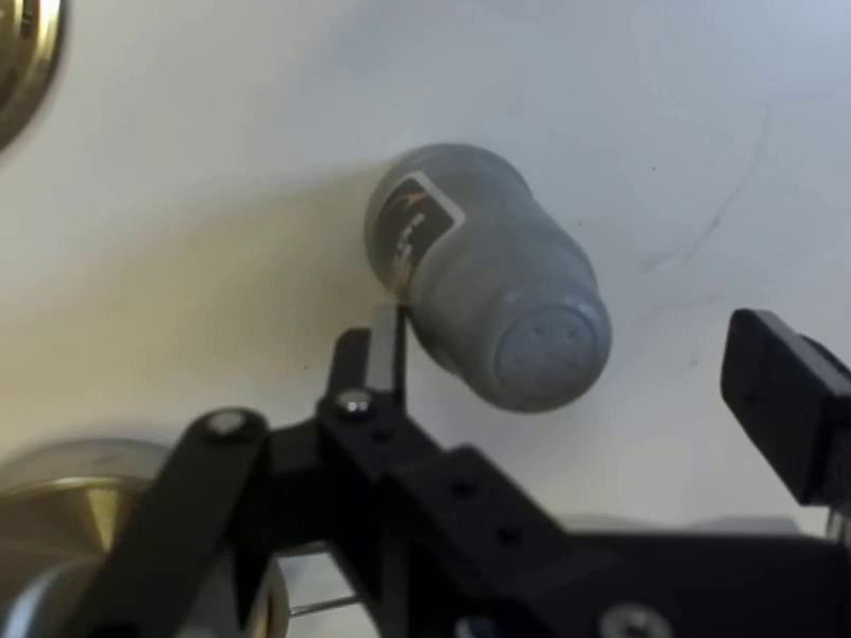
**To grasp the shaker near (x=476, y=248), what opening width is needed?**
The shaker near (x=476, y=248): about 3.4 centimetres.

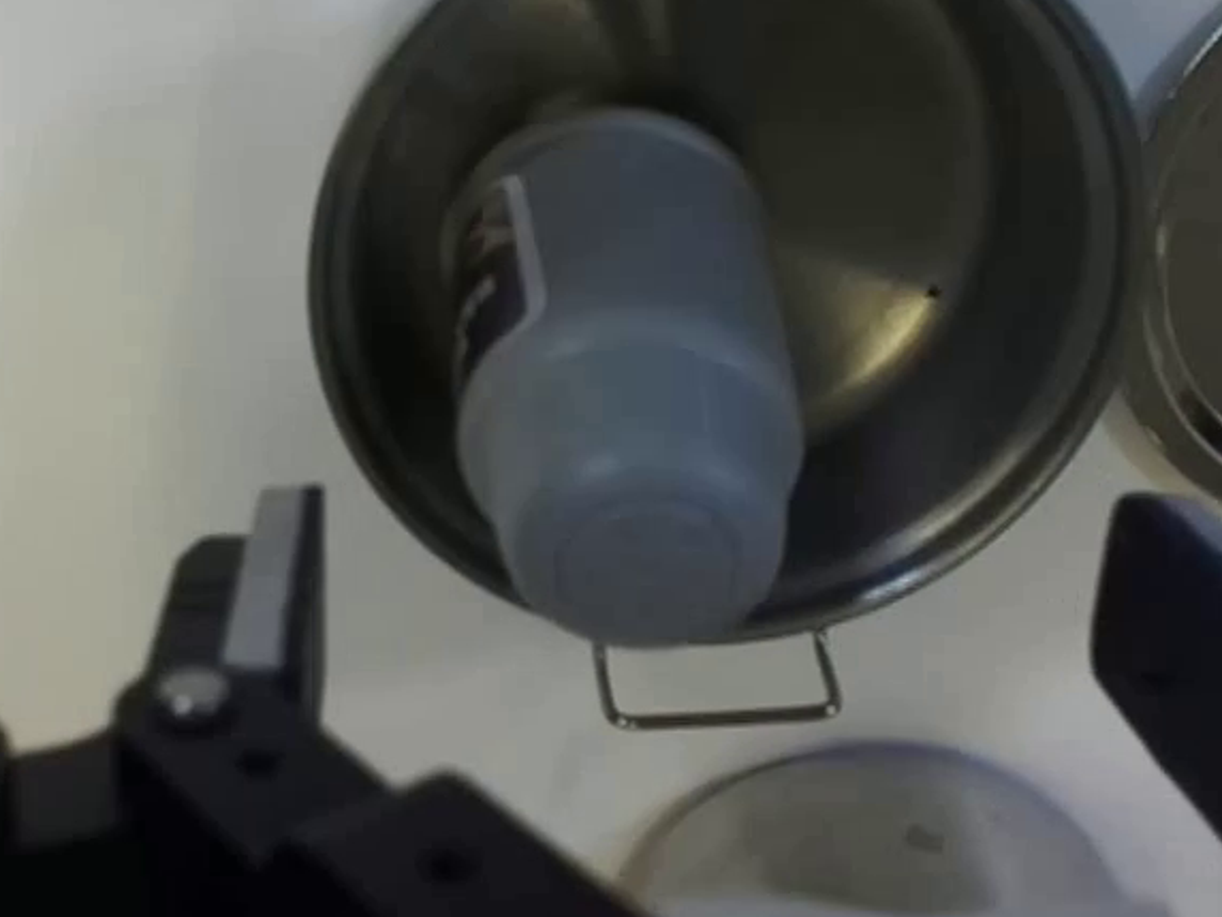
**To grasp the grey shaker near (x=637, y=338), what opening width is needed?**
The grey shaker near (x=637, y=338): about 3.9 centimetres.

